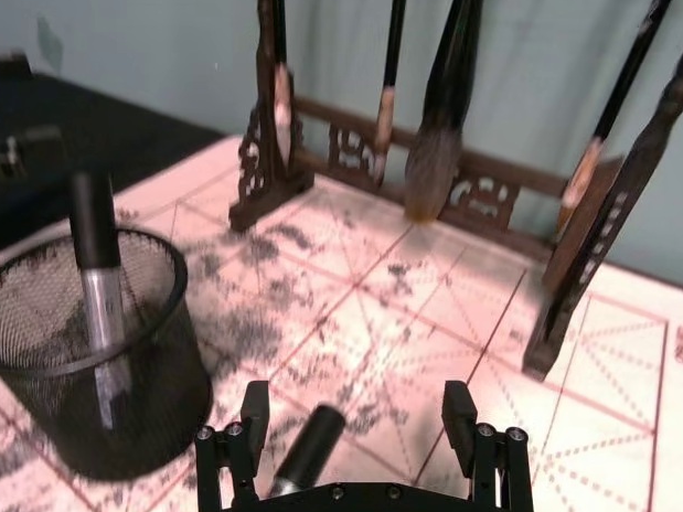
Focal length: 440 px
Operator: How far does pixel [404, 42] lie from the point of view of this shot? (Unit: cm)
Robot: 36.6 centimetres
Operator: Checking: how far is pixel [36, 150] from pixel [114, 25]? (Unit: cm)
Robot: 36.3 centimetres
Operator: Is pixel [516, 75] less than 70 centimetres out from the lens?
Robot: Yep
